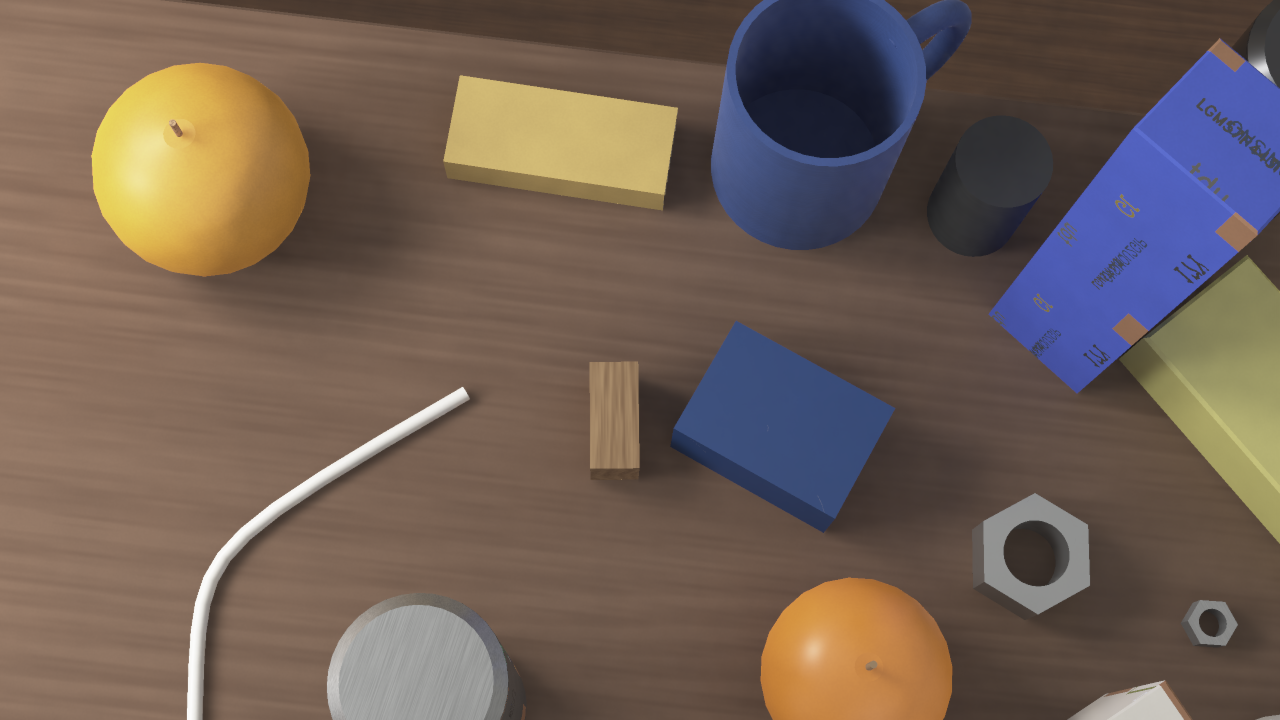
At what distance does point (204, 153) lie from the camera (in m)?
0.61

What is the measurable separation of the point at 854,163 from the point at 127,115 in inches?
10.14

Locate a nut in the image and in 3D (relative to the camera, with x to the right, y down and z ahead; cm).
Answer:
(1062, 543), at (15.6, 6.8, 64.0)

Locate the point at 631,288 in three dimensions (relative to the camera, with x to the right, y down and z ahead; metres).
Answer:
(-0.003, -0.028, 0.677)

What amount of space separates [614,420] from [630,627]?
77 mm

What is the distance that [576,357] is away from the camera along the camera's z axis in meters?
0.67

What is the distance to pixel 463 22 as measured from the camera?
169.7 cm

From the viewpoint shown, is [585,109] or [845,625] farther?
[585,109]

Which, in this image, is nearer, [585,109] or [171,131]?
[171,131]

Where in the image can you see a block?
(560, 142)

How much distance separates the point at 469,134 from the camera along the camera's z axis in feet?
2.20

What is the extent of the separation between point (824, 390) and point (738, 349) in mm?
35

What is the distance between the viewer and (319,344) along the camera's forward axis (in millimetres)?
669

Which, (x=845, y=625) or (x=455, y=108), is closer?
(x=845, y=625)

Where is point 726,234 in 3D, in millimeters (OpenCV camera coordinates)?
(34, -49, 683)

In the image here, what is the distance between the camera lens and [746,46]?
62.3cm

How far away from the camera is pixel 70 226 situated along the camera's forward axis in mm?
678

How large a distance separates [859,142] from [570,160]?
0.12m

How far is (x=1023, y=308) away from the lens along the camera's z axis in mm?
646
